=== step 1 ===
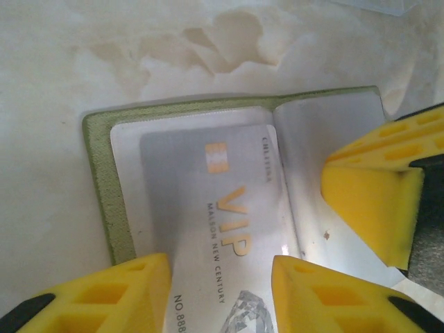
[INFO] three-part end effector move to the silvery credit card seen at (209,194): 0.4 centimeters left / 1.5 centimeters up / 2.4 centimeters forward
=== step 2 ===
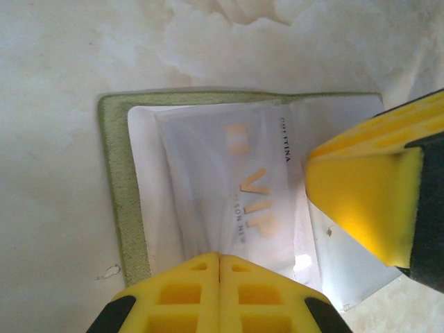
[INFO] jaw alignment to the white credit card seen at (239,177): 0.8 centimeters right / 2.3 centimeters up
